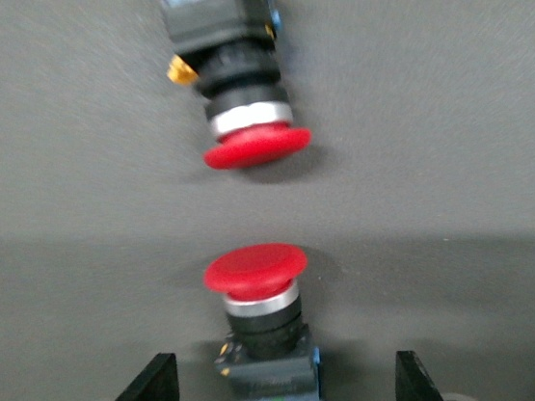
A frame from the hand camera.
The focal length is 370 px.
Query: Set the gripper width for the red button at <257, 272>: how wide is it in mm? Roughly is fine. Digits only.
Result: 38
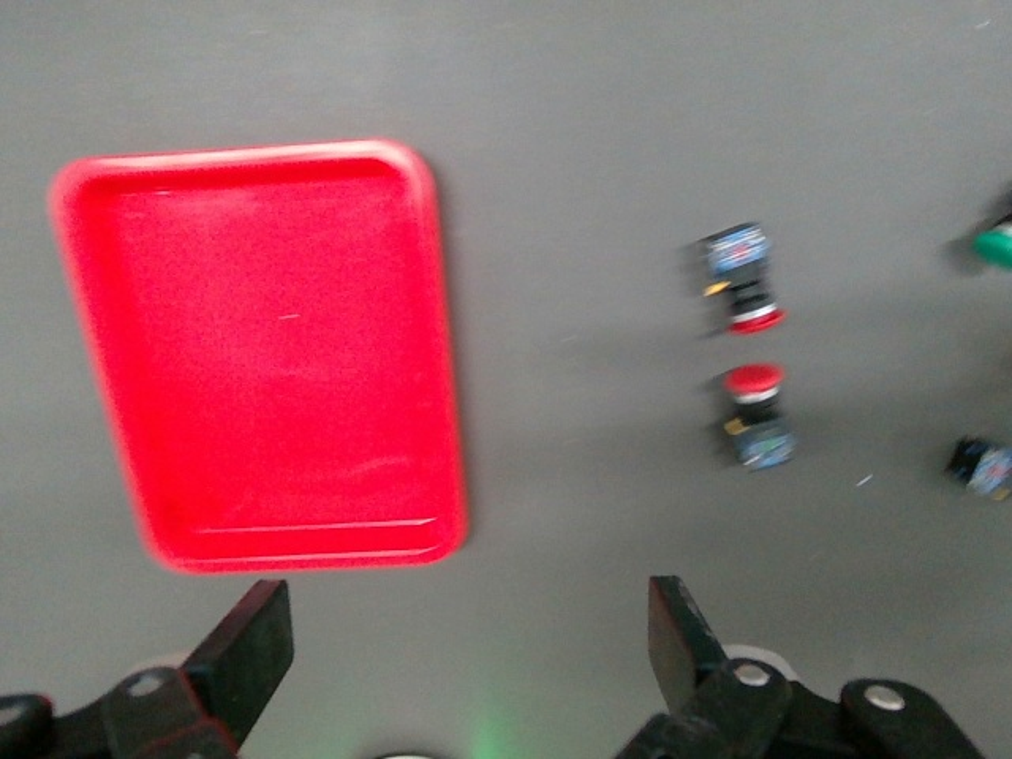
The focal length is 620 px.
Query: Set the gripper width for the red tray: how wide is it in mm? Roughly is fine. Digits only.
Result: 269
